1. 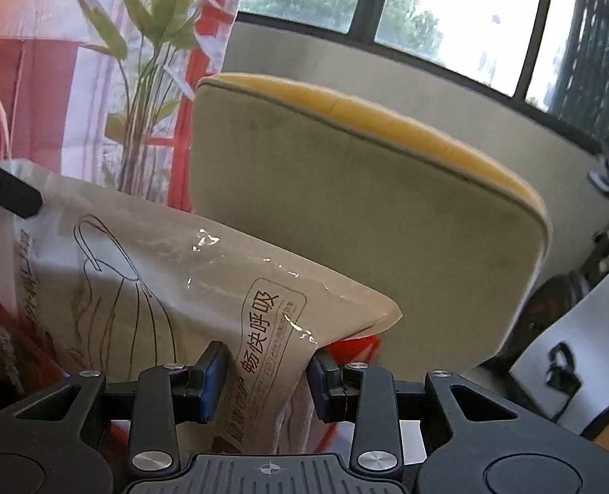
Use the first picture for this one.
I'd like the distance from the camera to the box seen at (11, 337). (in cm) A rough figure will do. 22 cm
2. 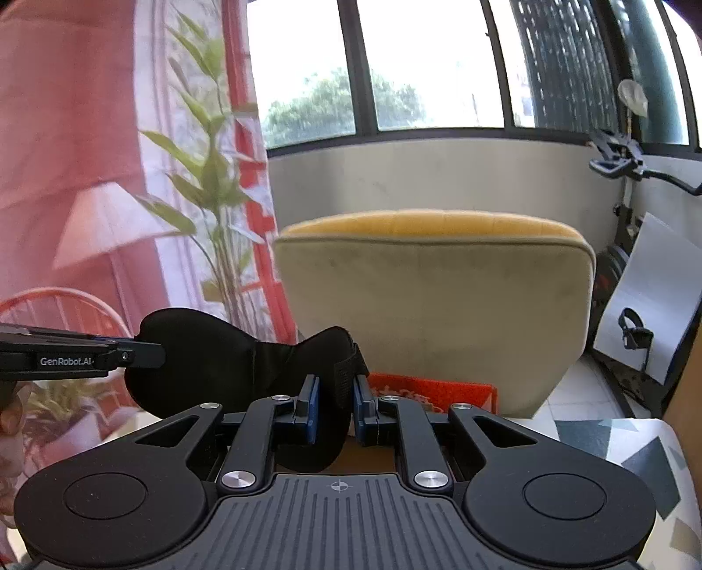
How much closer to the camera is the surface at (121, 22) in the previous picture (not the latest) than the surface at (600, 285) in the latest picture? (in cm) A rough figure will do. 53 cm
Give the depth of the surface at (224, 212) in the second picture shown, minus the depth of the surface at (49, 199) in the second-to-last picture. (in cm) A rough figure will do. 56 cm
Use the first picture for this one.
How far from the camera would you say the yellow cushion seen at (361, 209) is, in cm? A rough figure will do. 34 cm
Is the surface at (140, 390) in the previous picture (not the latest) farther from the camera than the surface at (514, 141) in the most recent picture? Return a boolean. False
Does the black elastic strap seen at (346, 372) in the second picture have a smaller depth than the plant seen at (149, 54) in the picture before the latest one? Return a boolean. True
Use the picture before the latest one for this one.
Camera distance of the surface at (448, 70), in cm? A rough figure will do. 141 cm
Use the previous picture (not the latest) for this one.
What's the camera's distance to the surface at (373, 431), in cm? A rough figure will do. 7 cm
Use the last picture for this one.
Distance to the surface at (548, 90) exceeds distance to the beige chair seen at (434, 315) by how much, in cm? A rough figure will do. 77 cm
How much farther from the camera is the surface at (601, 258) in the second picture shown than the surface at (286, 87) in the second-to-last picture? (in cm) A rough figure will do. 73 cm
